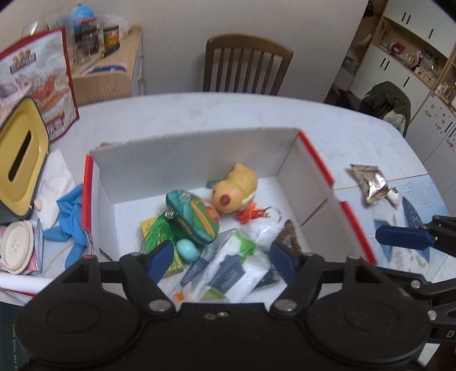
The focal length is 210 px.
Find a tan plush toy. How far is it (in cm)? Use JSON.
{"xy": [236, 190], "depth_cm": 26.9}
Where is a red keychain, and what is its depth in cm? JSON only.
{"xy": [252, 212], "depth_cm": 31.0}
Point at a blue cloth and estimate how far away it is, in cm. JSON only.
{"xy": [71, 223], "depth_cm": 22.7}
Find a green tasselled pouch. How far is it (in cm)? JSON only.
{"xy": [194, 220], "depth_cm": 24.5}
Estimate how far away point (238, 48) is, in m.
0.89
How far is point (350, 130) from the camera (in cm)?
53.5
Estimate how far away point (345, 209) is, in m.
0.23
